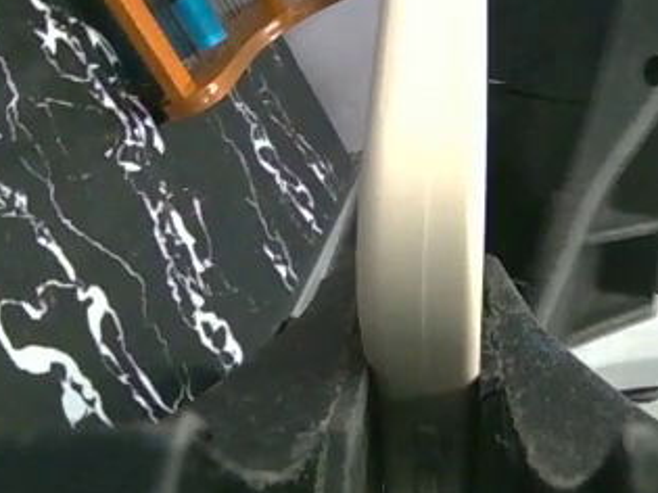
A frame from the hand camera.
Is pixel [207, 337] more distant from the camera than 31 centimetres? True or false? true
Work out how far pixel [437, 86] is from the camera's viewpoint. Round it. 10 centimetres
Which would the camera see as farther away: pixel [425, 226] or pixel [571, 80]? pixel [571, 80]
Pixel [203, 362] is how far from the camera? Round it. 49 centimetres
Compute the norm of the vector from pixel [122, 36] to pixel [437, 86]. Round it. 45 centimetres
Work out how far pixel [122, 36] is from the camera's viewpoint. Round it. 51 centimetres
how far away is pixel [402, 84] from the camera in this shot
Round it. 10 centimetres
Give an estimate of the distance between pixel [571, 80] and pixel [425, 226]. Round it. 13 centimetres
